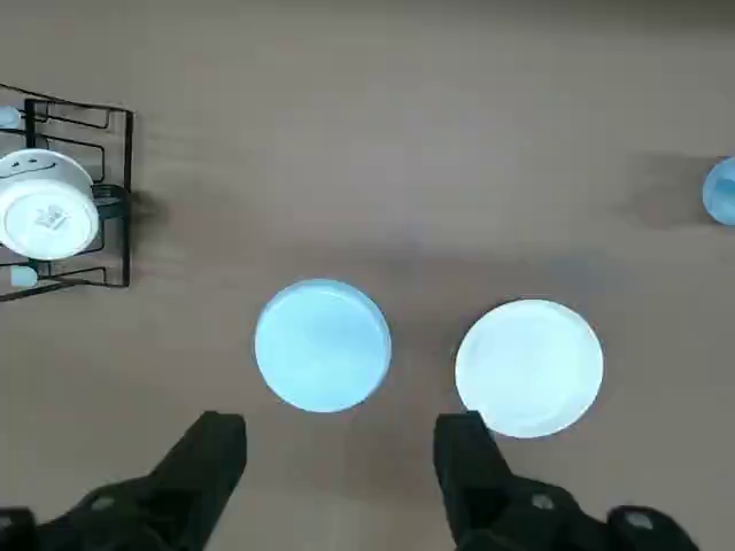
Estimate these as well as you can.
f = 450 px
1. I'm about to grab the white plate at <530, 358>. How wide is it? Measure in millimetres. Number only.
184
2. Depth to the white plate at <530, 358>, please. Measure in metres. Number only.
0.57
